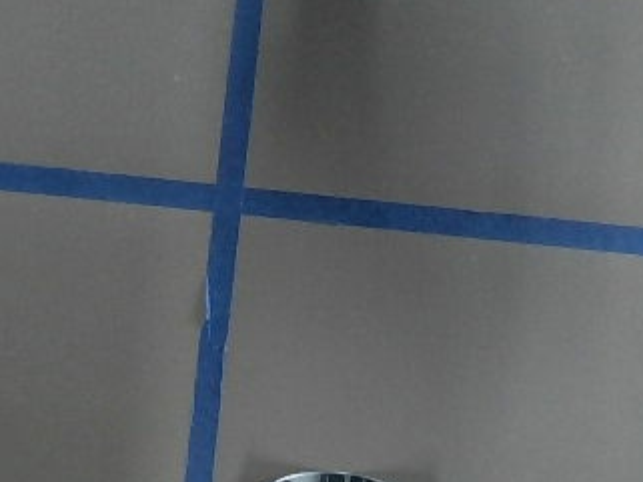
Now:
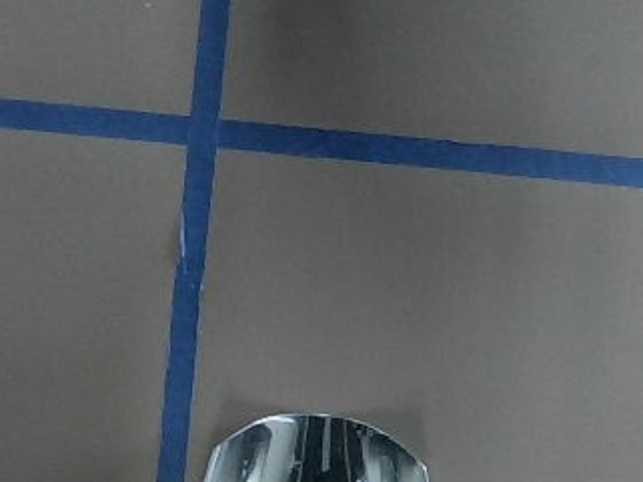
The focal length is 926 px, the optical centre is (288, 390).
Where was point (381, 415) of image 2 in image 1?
[397, 473]
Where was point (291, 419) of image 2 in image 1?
[312, 477]
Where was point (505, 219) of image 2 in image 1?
[519, 285]
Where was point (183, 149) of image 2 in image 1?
[209, 215]
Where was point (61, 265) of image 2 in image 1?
[90, 326]
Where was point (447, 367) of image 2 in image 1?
[462, 427]
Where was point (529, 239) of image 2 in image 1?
[542, 304]
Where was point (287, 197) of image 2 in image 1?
[309, 262]
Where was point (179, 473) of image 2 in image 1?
out of view
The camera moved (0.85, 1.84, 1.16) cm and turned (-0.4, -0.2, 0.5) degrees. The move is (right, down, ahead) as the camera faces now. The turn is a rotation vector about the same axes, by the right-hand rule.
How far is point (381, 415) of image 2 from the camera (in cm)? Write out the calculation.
In image 1: (397, 473)
Lens distortion: small
Corrected for the turn = (397, 473) rotated by (0.4, 0.2, -0.5) degrees = (401, 466)
Shift in y = 466 − 415 = 51 px
Pixels from centre = 466 − 390 = 76 px
Depth = (focal length × move down − pixels from centre × move ahead) ÷ shift = (926 × 1.84 − 76 × 1.16) ÷ 51 = (1703.84 − 88.16) ÷ 51 = 1615.68 ÷ 51 = 31.7 cm
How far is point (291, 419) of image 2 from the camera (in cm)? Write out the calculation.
In image 1: (312, 477)
Lens distortion: small
Corrected for the turn = (312, 477) rotated by (0.4, 0.2, -0.5) degrees = (316, 470)
Shift in y = 470 − 419 = 51 px
Pixels from centre = 470 − 390 = 80 px
Depth = (focal length × move down − pixels from centre × move ahead) ÷ shift = (926 × 1.84 − 80 × 1.16) ÷ 51 = (1703.84 − 92.8) ÷ 51 = 1611.04 ÷ 51 = 31.6 cm
